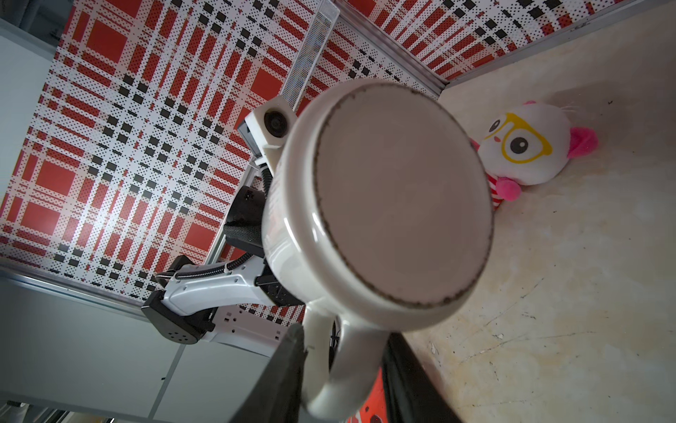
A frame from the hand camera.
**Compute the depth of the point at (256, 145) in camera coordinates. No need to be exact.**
208 mm

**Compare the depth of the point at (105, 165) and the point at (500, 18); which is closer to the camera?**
the point at (500, 18)

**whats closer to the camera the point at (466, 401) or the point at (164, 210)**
the point at (466, 401)

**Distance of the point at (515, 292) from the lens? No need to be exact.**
323 mm

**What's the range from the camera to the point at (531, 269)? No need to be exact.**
317 mm

